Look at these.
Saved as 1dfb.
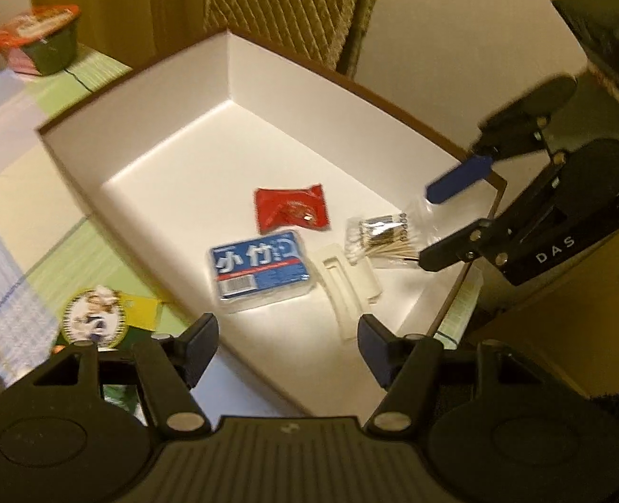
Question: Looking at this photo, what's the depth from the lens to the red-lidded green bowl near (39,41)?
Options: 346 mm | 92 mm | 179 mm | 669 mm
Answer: 346 mm

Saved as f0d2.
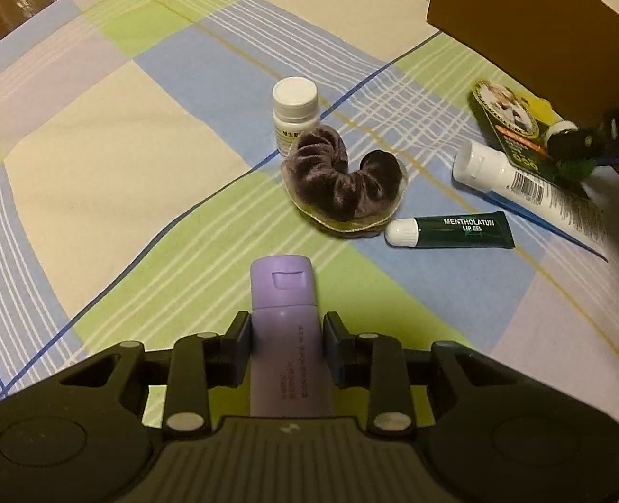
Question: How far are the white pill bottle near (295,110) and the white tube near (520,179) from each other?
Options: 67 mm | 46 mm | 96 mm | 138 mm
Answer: 138 mm

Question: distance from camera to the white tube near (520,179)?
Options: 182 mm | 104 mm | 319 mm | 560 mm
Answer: 182 mm

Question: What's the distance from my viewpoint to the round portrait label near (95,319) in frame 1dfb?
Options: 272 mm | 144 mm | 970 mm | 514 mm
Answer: 272 mm

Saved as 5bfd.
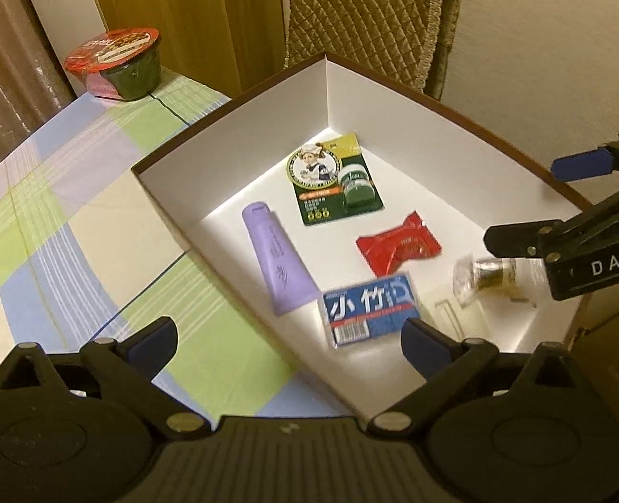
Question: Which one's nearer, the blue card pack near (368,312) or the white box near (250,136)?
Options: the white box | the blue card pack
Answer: the blue card pack

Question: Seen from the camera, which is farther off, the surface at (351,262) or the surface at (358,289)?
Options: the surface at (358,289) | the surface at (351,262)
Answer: the surface at (351,262)

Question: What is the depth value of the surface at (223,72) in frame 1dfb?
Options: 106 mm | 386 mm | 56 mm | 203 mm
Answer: 386 mm

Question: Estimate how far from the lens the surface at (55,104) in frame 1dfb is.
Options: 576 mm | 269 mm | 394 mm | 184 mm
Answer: 394 mm

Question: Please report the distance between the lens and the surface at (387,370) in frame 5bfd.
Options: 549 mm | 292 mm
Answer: 292 mm

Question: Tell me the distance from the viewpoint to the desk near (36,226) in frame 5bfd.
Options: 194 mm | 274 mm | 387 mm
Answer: 387 mm

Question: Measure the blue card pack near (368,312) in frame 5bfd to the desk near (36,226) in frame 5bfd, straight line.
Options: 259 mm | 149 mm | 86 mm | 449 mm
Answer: 449 mm

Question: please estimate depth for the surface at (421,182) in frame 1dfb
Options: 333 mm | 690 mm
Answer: 333 mm

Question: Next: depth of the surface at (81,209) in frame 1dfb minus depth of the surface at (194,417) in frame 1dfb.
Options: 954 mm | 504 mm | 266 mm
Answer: 266 mm

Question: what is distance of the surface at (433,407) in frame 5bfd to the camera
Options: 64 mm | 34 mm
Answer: 64 mm

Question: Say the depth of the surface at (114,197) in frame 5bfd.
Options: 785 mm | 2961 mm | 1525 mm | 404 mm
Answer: 404 mm

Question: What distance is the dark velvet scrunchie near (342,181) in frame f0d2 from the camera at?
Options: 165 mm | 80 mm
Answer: 165 mm

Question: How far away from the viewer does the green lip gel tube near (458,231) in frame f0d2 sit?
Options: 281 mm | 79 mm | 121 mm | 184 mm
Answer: 184 mm

